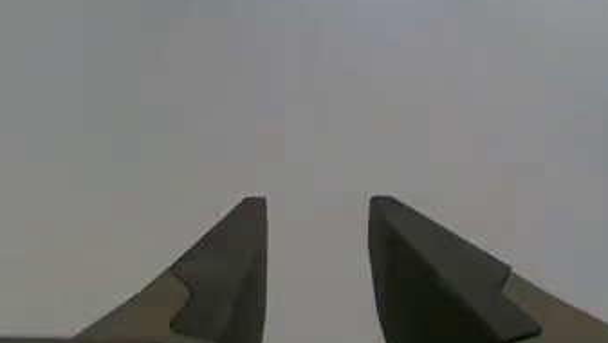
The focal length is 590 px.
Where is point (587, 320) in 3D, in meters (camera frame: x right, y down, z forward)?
(0.030, 0.016, 0.067)

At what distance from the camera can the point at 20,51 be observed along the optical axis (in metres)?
0.288

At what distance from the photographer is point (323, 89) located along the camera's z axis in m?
0.280

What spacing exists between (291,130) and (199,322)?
0.203 m

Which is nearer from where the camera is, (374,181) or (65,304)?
(65,304)

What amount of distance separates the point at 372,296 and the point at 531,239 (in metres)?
0.068

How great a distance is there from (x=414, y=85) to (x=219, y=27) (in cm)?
10.6

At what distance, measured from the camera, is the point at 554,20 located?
0.320 metres

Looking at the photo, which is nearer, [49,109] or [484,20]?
[49,109]

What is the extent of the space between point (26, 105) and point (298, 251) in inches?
5.81

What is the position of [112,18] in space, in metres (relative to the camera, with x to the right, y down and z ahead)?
(-0.105, -0.083, 0.308)

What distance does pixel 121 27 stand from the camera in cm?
30.2

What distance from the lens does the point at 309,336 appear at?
0.206 m

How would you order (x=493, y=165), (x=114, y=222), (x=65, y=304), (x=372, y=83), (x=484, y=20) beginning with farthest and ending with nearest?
1. (x=484, y=20)
2. (x=372, y=83)
3. (x=493, y=165)
4. (x=114, y=222)
5. (x=65, y=304)

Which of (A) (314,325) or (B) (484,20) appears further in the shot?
(B) (484,20)

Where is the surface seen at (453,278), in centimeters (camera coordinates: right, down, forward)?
(1.8, 1.3, 7.6)

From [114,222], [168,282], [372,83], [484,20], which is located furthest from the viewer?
[484,20]

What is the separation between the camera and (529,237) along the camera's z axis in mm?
234

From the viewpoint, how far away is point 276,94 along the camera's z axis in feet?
0.909

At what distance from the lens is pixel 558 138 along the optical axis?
268 millimetres

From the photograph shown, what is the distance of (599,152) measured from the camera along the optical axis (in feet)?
0.864

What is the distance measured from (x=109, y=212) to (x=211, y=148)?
5.1cm

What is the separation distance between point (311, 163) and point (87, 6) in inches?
6.50
